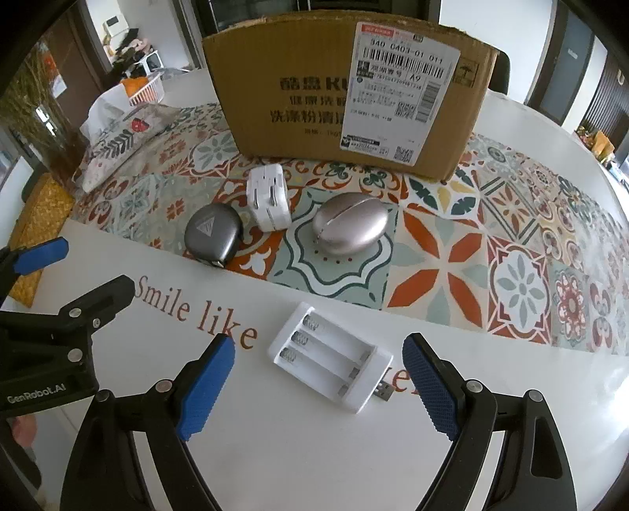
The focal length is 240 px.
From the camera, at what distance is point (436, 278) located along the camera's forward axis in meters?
0.182

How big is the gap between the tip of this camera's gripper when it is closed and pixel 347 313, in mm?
53

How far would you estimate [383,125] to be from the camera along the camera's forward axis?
0.176 m

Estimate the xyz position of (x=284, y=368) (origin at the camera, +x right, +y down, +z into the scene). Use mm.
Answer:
(-23, 66, 154)

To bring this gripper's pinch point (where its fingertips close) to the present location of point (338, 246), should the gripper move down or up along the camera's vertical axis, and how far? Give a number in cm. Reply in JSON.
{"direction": "up", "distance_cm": 5.4}

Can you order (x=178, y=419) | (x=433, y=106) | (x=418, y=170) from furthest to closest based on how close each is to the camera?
(x=418, y=170) > (x=433, y=106) > (x=178, y=419)

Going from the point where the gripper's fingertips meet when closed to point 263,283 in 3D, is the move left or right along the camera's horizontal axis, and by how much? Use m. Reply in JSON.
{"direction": "left", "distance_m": 0.045}

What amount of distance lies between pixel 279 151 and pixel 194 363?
0.222m

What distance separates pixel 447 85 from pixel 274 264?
0.202 meters

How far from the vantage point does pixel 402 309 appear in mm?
175

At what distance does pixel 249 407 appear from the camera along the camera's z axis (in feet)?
0.507

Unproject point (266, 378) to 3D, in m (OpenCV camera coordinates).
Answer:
(-0.038, 0.079, 0.163)

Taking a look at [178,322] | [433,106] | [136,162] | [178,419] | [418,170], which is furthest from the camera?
[136,162]

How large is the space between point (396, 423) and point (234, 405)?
0.121 m

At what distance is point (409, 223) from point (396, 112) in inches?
3.93

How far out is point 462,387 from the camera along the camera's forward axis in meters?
0.068

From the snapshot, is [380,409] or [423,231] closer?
[380,409]

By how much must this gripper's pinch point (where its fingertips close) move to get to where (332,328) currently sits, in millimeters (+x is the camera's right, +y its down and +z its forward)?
(9, 4, 38)

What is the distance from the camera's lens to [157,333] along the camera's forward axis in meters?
0.181

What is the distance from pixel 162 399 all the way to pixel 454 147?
0.848 ft

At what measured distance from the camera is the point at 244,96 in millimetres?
172

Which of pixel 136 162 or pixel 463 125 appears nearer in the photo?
pixel 463 125

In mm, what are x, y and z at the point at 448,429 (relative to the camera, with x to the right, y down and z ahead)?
(44, 54, 61)

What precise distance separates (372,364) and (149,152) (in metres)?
0.445

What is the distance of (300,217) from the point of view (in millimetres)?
215

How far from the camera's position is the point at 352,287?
186mm
